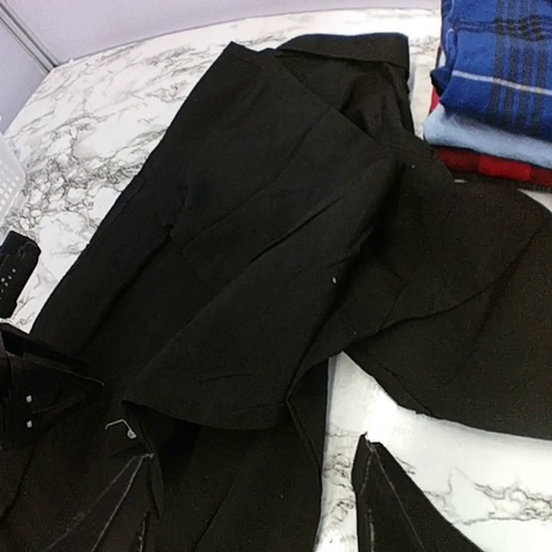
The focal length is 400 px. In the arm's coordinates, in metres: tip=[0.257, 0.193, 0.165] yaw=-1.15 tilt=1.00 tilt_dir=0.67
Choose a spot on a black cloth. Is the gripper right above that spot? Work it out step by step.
Black cloth: pixel (177, 301)
Spot straight below the gripper: (337, 467)
Offset right in the picture ≈ -0.114 m
Offset up in the picture ≈ 0.131 m
Picture right, in the arm's axes = (cos(yaw), sin(yaw)) = (cos(-1.15), sin(-1.15)) = (0.408, -0.913)
Picture up, in the arm's axes = (-sin(yaw), cos(yaw)) = (0.913, 0.408)
Move = offset right × picture right + offset up × picture up = -0.114 × (0.408, -0.913) + 0.131 × (0.913, 0.408) = (0.073, 0.158) m
Target = tip + move = (0.257, 0.193) + (0.073, 0.158) = (0.330, 0.351) m
Length of the move = √(0.073² + 0.158²) = 0.174 m
Lined up (within 0.02 m)? 0.174 ≥ 0.02, so no
